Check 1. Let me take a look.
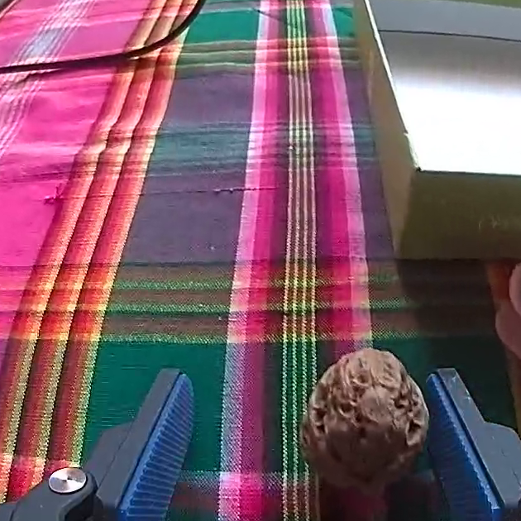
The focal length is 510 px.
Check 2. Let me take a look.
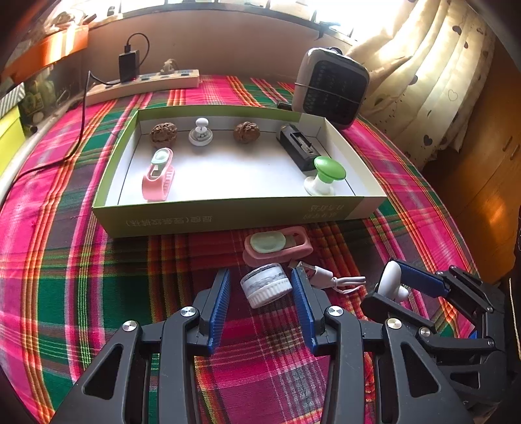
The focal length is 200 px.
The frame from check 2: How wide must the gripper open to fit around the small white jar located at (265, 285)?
In reality, the small white jar located at (265, 285) is 2.6 centimeters wide.
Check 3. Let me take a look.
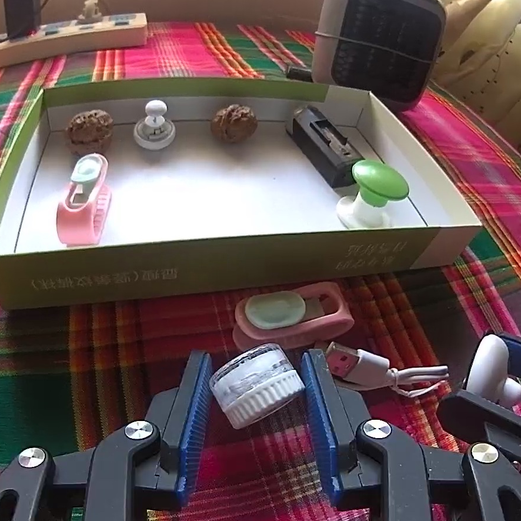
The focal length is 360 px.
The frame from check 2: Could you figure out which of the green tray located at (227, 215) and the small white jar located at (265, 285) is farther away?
Looking at the green tray located at (227, 215) and the small white jar located at (265, 285), the one further back is the green tray.
